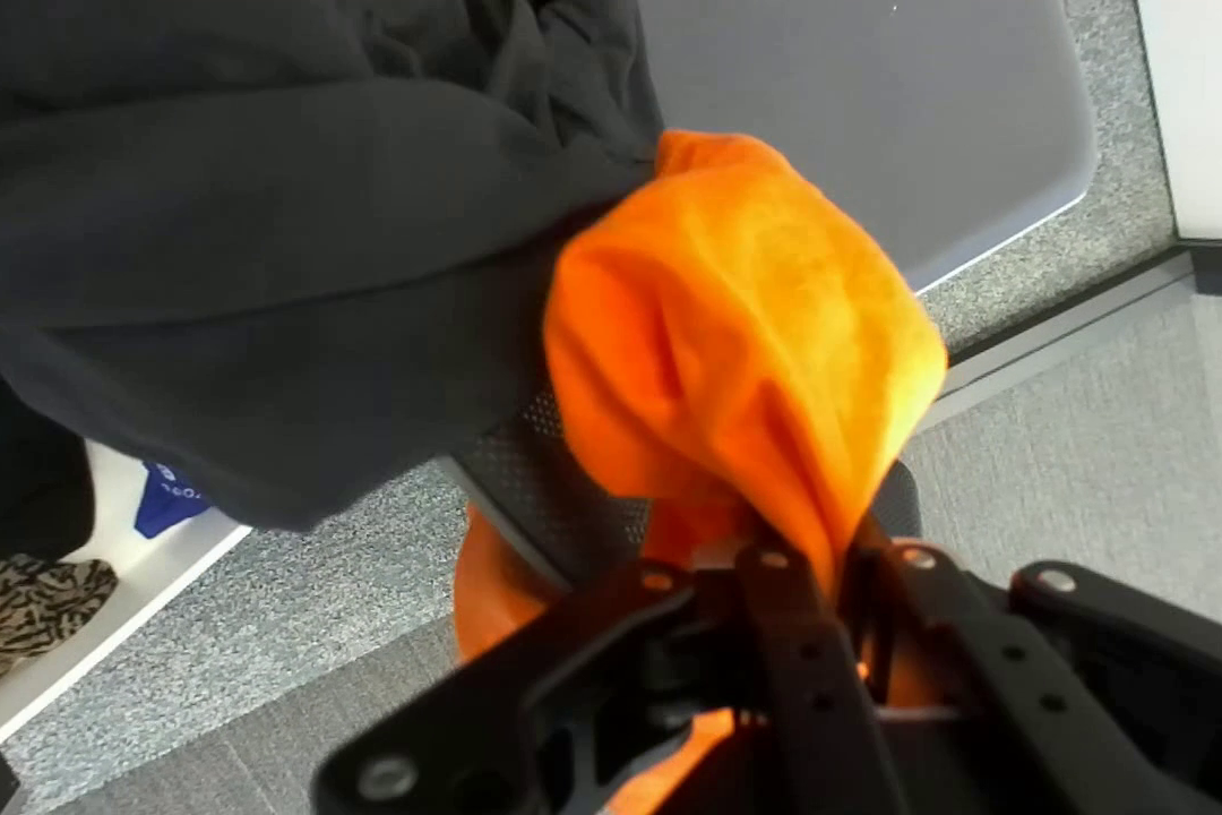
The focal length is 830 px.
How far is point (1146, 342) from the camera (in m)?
1.665
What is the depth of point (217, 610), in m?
1.263
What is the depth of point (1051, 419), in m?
1.644
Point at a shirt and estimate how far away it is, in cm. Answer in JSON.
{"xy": [747, 317], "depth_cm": 13.8}
